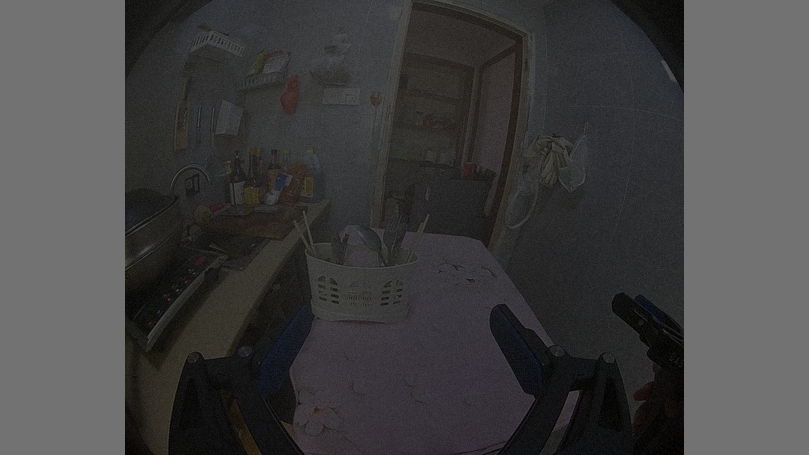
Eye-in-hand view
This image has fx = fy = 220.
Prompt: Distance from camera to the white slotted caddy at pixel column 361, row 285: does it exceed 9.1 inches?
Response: Yes

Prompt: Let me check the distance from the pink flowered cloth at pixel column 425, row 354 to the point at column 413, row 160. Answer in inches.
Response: 80.9 inches

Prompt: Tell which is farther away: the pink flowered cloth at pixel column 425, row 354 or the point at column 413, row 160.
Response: The point at column 413, row 160

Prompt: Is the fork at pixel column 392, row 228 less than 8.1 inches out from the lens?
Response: No

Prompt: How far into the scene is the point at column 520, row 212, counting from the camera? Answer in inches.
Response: 41.9 inches

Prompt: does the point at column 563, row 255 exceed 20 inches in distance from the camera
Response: Yes

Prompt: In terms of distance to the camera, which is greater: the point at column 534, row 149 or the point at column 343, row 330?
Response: The point at column 534, row 149

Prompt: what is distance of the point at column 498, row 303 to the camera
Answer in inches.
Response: 18.1 inches

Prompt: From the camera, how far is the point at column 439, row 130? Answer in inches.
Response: 82.1 inches

